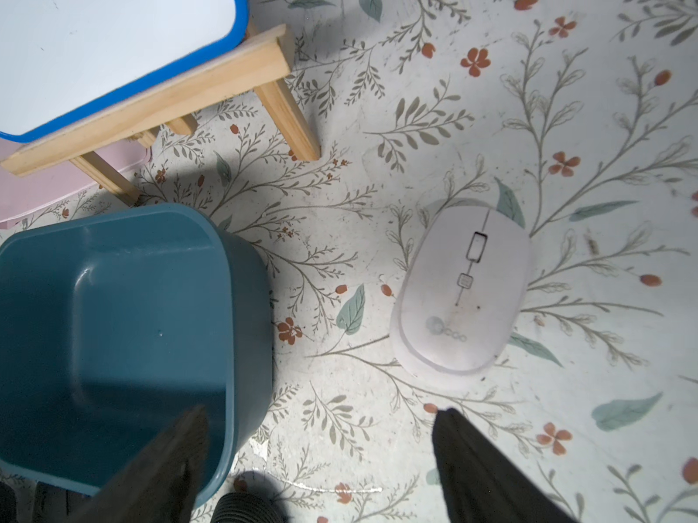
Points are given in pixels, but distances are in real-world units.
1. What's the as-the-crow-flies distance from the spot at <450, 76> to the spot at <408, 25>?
2 in
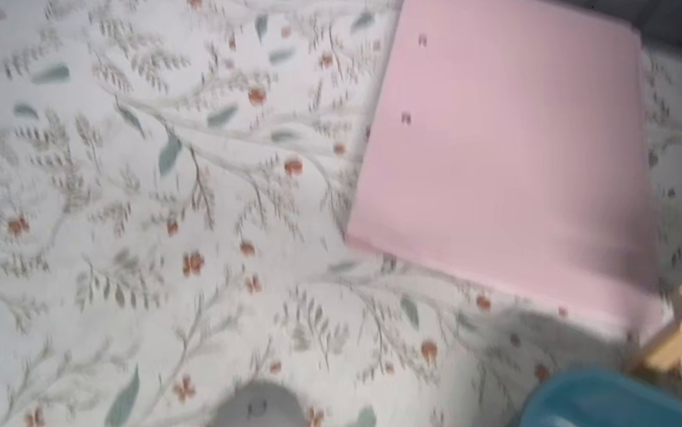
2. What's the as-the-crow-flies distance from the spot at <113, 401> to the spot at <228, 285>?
4 in
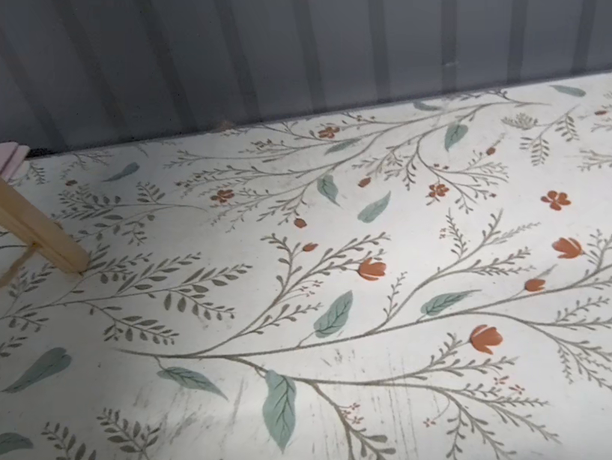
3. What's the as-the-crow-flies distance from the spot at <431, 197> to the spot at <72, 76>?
12 in
